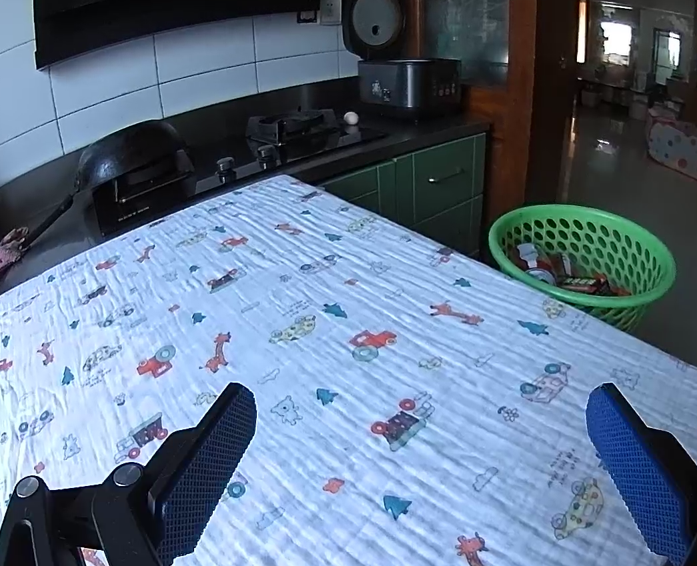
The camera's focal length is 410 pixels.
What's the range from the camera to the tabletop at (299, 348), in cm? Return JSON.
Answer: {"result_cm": 37.0}
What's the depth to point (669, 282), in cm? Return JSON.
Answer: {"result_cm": 39.4}
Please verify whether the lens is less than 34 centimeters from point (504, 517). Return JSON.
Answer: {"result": true}
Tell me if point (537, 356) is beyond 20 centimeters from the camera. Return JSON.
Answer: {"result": true}
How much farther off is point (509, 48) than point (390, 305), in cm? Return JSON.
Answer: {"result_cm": 61.9}
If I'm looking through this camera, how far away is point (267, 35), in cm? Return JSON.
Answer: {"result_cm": 115.5}
